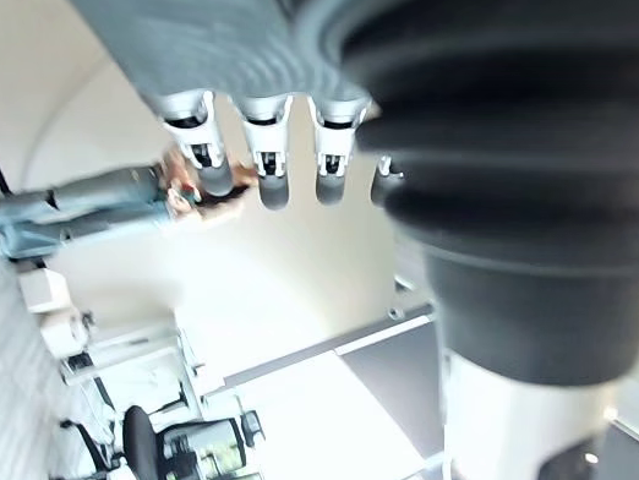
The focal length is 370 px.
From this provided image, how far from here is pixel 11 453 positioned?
1.47m

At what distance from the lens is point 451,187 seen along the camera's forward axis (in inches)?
2.79

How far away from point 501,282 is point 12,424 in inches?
84.54

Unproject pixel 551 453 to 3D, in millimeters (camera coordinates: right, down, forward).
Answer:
(60, 55, 94)

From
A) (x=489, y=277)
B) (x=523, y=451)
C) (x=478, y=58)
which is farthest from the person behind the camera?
(x=523, y=451)

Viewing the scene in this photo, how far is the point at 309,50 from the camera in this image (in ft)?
0.23

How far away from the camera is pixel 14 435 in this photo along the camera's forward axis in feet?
4.99

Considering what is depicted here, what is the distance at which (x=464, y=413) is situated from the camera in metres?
0.10

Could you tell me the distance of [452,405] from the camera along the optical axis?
108 mm

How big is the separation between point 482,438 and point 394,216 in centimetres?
7.0

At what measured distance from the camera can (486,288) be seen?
3.02 inches

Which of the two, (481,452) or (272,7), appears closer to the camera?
(272,7)

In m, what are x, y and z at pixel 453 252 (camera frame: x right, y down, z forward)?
(0.027, 0.003, 0.074)

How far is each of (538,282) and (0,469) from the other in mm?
2023

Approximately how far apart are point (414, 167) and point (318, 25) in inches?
1.19

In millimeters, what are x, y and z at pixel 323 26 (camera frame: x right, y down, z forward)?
(1, -35, 62)

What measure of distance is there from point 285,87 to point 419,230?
0.05 metres

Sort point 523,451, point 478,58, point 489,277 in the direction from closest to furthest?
1. point 478,58
2. point 489,277
3. point 523,451

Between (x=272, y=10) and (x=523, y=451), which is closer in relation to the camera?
(x=272, y=10)

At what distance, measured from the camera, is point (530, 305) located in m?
0.07

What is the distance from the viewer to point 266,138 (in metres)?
0.15

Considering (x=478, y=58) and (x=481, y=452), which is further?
(x=481, y=452)
